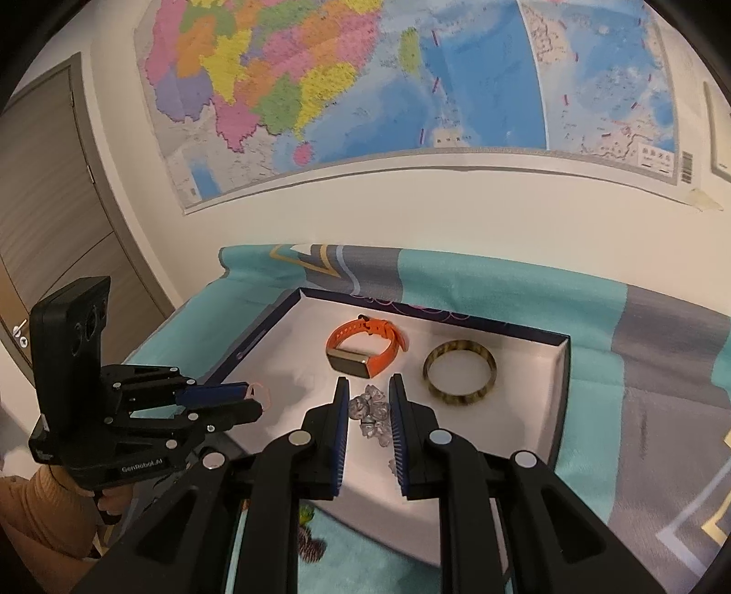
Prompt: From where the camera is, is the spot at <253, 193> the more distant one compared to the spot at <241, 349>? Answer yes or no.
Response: yes

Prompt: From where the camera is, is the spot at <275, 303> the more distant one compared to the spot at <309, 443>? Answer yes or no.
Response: yes

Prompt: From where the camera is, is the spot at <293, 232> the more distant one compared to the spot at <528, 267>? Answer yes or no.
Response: yes

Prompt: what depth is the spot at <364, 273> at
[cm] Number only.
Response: 35.5

